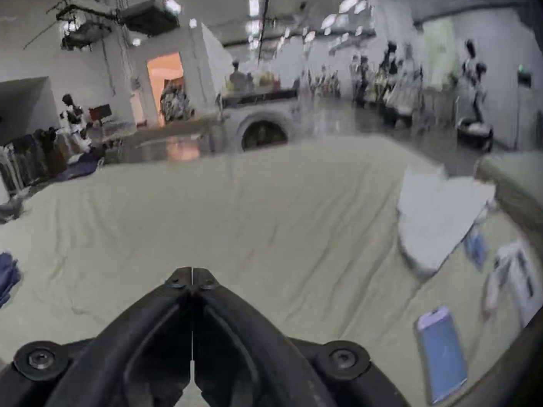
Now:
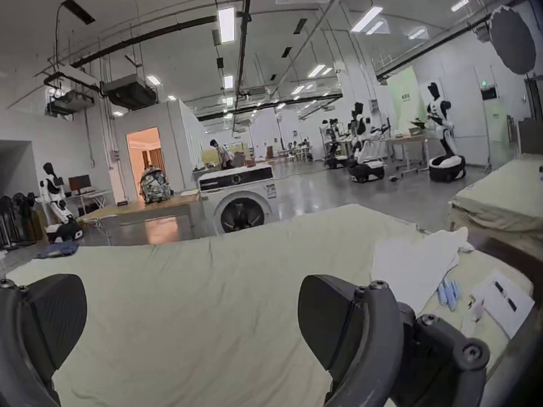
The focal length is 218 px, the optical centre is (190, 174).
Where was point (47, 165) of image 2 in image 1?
[66, 97]
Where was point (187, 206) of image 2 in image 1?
[208, 126]
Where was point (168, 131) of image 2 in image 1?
[191, 56]
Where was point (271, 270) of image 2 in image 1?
[292, 186]
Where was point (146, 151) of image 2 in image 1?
[168, 80]
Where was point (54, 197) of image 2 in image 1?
[75, 128]
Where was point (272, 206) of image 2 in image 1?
[296, 129]
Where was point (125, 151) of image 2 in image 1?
[146, 78]
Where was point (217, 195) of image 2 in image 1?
[239, 113]
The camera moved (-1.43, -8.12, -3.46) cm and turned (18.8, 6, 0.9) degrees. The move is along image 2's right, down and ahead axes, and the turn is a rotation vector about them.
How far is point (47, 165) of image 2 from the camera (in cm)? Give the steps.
In image 1: (66, 97)
Lens distortion: too large to triangulate
Estimated depth ~ 359.0 cm
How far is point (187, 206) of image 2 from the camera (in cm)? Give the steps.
In image 1: (208, 126)
Lens distortion: small
Corrected for the turn = (208, 126) rotated by (-18.8, -6, -0.9) degrees = (185, 198)
Disparity in y = 198 - 206 = -8 px, too small to triangulate
Estimated depth ~ 157.2 cm
